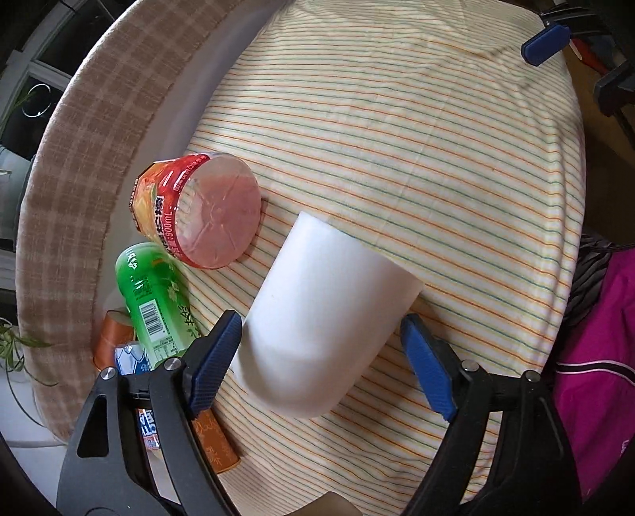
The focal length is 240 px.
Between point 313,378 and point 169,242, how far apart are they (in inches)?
4.57

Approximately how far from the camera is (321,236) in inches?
3.71

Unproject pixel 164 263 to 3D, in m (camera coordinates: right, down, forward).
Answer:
(-0.150, 0.011, 0.206)

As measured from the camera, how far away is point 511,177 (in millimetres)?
126

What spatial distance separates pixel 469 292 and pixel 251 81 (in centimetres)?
31.2

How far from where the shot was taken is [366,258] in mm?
88

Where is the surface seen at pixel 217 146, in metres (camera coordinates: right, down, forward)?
(-0.111, -0.116, 0.237)

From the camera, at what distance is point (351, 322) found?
0.303 feet

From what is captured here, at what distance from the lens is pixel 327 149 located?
183mm

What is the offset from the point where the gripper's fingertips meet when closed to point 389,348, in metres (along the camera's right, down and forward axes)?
(0.046, 0.028, 0.015)

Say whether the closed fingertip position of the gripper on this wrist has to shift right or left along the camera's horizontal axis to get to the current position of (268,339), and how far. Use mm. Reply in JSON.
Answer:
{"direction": "left", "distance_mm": 21}

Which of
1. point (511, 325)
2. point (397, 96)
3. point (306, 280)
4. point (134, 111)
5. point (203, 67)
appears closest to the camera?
point (306, 280)

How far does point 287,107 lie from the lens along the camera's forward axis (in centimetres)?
20.7

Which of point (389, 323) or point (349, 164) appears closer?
point (389, 323)

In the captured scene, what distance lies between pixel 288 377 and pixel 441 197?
5.54 inches

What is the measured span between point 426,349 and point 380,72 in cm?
22.3

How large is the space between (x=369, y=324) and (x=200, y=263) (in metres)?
0.12

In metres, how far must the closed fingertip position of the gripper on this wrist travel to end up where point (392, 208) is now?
0.09

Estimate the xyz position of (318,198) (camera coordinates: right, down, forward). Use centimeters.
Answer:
(0.0, -4.0, 18.0)

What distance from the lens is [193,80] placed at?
23.9cm

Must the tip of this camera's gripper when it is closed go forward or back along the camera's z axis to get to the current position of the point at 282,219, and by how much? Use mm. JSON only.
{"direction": "forward", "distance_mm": 59}

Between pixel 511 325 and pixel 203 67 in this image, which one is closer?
pixel 511 325

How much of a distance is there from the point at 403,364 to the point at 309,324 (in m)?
0.09

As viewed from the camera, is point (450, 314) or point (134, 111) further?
point (134, 111)

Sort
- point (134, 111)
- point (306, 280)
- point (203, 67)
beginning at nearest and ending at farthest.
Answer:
point (306, 280), point (134, 111), point (203, 67)

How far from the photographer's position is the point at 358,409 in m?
0.14

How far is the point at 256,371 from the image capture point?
101mm
